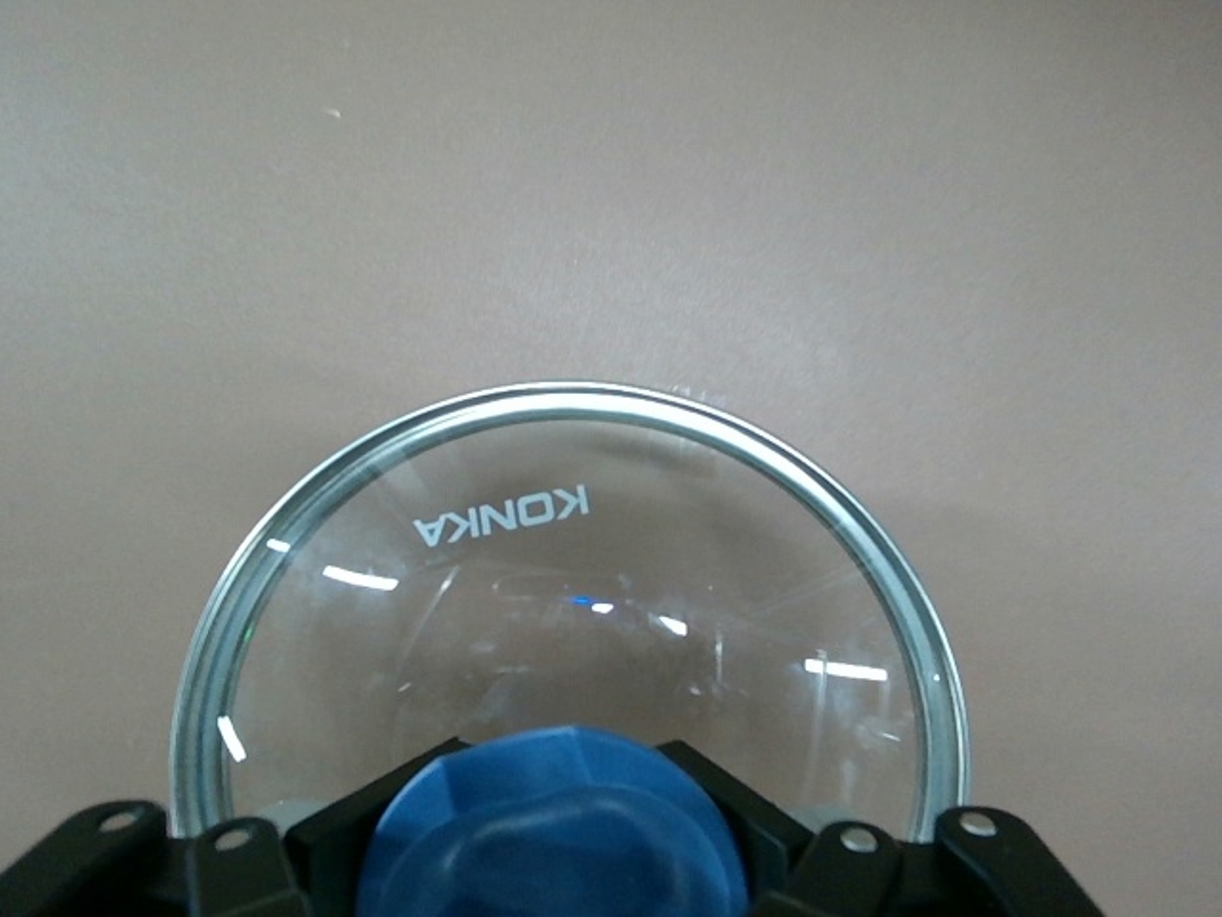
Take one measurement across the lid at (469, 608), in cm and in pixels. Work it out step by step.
True size ≈ 15.7 cm
Edges: (206, 607), (931, 612)
Size in pixels = √((931 - 206)² + (612 - 607)²) = 725 px
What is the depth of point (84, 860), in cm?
9.4
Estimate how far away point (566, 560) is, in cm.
19.3
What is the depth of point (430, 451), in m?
0.17
